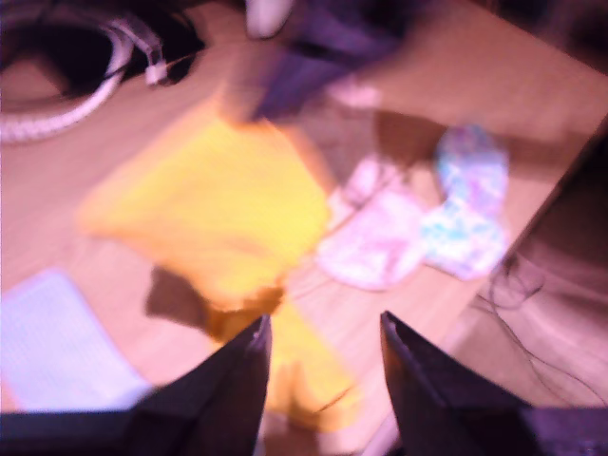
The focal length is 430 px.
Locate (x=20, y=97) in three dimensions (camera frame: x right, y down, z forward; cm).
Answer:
(-31.2, -14.6, 46.2)

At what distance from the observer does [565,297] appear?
1.277m

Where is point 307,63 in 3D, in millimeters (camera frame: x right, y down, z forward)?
(-1, -67, 170)

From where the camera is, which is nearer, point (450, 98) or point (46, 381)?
point (46, 381)

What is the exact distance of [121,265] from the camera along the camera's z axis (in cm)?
36.8

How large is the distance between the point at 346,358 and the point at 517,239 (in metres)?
0.235

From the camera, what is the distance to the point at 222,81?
0.524 meters

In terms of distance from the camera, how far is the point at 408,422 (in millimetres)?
105

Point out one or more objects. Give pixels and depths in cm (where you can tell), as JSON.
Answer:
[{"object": "pink sock", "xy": [375, 242], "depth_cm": 37.6}, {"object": "tie-dye sock", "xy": [470, 204]}, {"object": "lavender sock", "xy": [52, 332], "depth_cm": 32.8}, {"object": "airborne mustard sock", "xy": [214, 209]}]

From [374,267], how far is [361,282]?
0.059ft

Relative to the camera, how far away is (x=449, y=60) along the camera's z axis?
617mm

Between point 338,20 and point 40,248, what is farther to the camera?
point 40,248

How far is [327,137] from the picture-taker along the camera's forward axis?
1.482ft

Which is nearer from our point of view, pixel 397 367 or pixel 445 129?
pixel 397 367

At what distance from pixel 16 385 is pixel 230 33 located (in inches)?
18.82

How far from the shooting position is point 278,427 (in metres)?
0.312

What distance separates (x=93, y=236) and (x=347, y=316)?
0.234 meters

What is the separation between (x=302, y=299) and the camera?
1.219 feet
